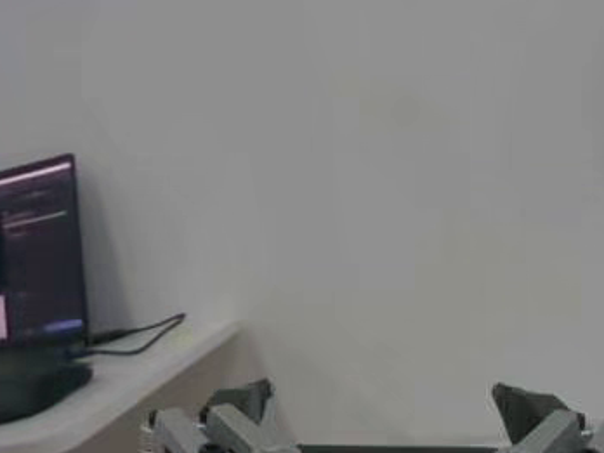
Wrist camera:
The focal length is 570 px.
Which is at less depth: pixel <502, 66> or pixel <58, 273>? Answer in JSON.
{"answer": "pixel <502, 66>"}
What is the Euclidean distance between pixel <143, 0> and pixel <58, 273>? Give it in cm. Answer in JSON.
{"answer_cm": 37.4}
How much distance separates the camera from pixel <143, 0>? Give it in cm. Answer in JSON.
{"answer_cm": 77.9}
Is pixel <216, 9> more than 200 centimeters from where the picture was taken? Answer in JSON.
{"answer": false}
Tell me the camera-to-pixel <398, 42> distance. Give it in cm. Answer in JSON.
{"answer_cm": 67.9}
